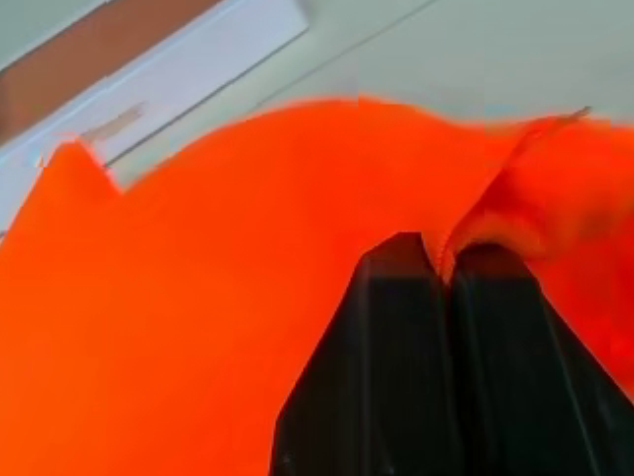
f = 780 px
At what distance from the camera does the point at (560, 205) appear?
102 mm

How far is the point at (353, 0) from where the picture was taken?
307 mm

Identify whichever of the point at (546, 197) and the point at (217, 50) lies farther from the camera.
the point at (217, 50)

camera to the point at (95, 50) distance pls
327 mm

